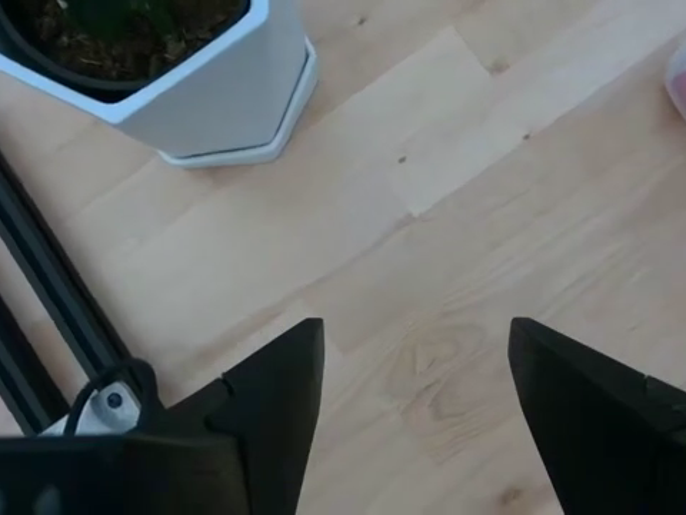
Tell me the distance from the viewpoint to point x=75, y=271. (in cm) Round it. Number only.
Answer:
33
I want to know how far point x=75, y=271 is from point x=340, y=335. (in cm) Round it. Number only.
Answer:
19
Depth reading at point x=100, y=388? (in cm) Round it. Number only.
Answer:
30
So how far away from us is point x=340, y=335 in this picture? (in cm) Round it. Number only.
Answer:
31
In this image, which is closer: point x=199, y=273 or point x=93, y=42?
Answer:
point x=93, y=42
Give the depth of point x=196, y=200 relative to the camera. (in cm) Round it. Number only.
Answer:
33
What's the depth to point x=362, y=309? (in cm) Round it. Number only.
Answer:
31
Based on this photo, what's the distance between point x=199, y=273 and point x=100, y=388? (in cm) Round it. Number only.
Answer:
9
